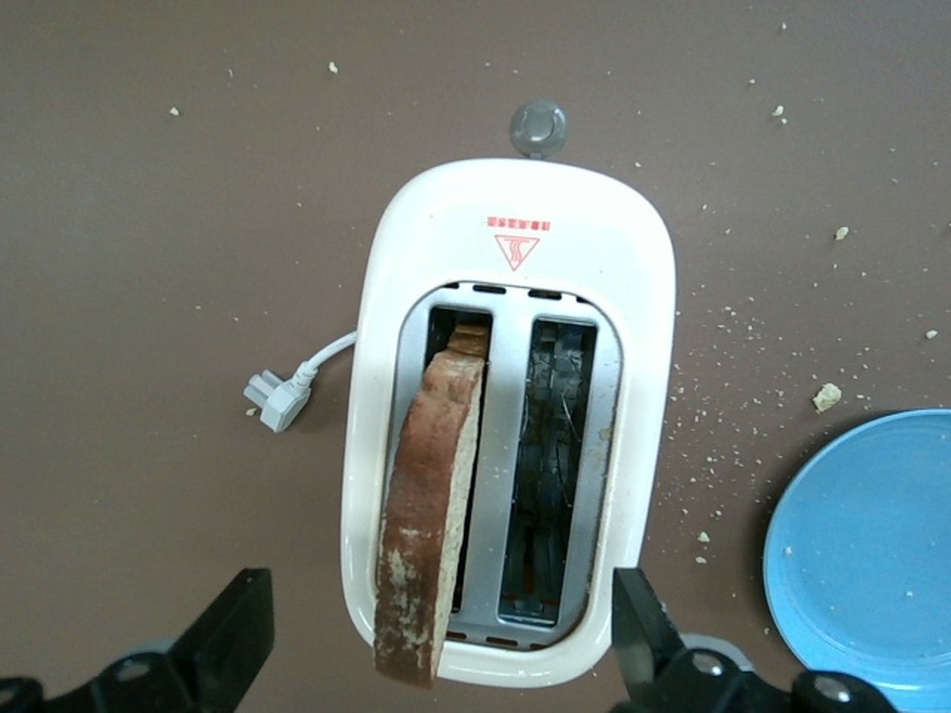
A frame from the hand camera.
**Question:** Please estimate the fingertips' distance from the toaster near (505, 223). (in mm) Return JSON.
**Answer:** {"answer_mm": 130}

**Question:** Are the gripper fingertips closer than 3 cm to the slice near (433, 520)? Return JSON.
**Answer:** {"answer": true}

